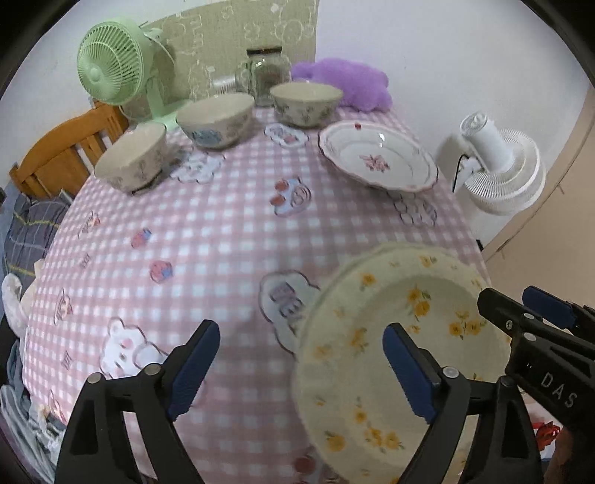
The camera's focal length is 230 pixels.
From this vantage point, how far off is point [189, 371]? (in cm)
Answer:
Somewhere near 7.4 centimeters.
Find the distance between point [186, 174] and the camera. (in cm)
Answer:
Roughly 29.2 centimeters.
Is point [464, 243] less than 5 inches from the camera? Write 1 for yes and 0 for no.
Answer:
0
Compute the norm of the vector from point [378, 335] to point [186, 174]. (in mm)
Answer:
About 324 millimeters, straight-line.
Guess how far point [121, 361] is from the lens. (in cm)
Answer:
Depth: 16.2 centimeters.
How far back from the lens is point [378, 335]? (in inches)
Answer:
6.9 inches.
